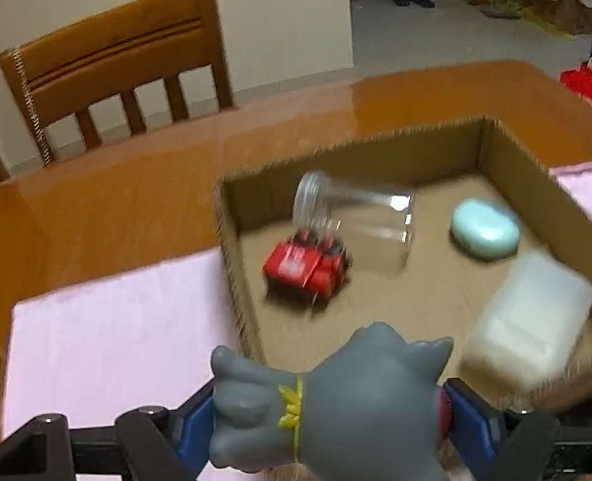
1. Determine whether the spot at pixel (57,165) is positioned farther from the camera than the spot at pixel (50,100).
No
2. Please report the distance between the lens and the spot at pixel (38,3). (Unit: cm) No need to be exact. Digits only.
153
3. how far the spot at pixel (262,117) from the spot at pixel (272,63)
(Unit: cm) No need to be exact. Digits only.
161
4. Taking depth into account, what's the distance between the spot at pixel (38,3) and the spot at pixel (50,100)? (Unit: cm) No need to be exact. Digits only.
129
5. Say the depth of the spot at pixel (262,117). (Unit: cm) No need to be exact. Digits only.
56
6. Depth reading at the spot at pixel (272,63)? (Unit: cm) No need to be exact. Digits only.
204
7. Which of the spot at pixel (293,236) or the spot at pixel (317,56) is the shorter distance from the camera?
spot at pixel (293,236)
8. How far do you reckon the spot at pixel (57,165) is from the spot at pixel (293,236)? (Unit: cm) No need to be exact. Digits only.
39
